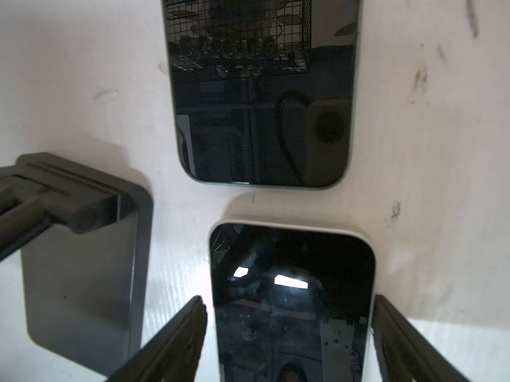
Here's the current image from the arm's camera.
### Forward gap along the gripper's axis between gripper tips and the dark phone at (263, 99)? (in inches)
1.0 in.

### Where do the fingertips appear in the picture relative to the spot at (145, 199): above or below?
Below.

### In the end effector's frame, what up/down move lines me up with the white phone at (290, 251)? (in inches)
Up by 1.0 in.

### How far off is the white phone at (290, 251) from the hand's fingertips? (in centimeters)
2.6 cm.

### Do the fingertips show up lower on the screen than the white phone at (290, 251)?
Yes.

